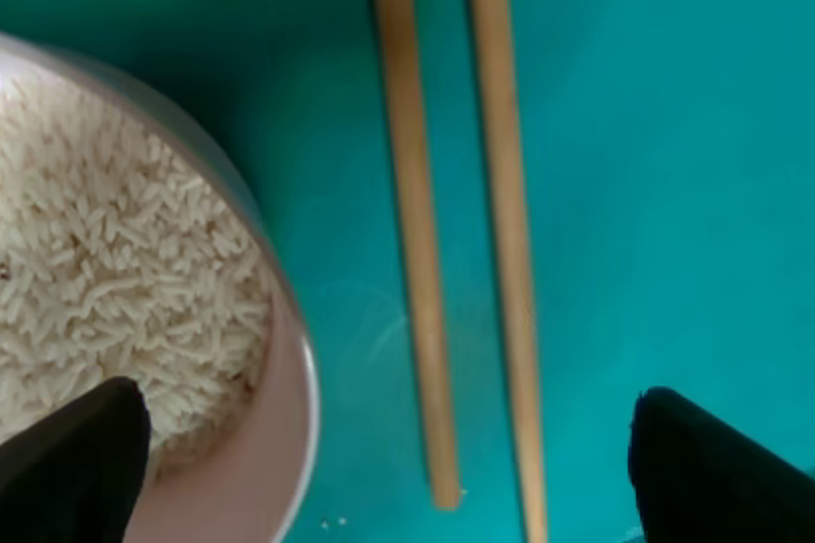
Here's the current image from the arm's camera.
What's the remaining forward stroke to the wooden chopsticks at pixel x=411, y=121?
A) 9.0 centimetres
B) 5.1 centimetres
B) 5.1 centimetres
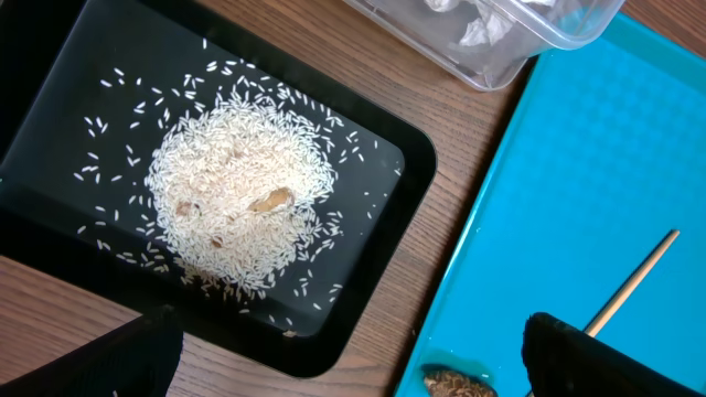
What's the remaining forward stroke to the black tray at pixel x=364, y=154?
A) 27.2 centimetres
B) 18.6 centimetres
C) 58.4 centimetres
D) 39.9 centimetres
B) 18.6 centimetres
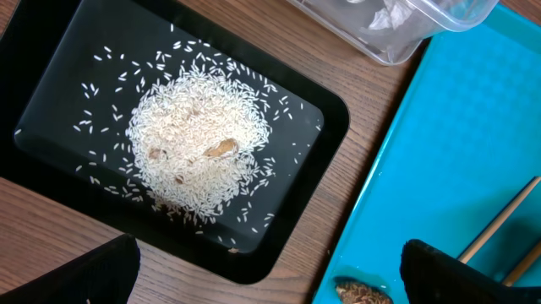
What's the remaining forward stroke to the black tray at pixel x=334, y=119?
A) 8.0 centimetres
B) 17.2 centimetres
B) 17.2 centimetres
